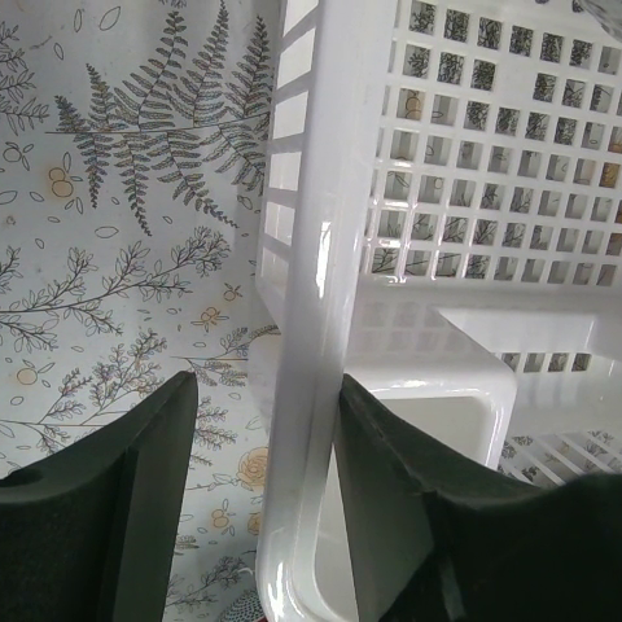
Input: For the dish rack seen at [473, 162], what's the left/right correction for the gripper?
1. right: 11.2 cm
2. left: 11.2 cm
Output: 1.
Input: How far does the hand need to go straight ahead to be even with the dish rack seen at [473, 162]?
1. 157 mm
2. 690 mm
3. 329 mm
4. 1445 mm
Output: 1.
